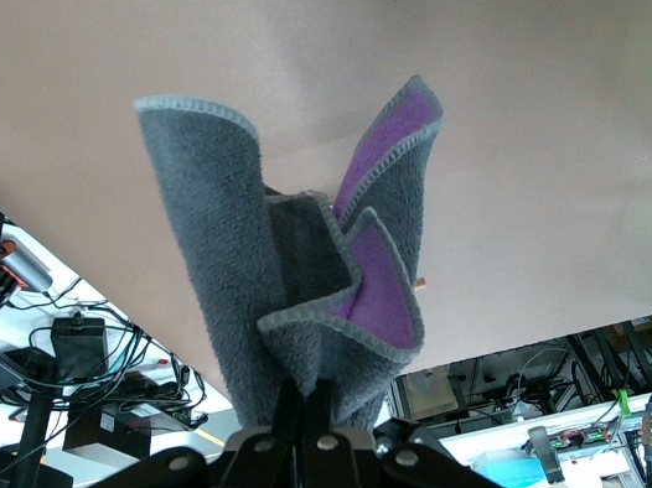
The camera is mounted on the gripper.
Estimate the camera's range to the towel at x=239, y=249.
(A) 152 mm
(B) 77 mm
A

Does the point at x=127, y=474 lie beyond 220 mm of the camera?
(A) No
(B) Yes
A

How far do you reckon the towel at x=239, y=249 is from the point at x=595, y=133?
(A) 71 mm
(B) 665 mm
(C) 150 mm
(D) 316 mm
B

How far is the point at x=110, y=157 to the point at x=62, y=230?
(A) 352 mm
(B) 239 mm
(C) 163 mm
C

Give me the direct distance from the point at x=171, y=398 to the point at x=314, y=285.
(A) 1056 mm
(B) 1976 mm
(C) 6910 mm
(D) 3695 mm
A

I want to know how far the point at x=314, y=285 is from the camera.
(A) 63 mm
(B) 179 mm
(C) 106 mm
B

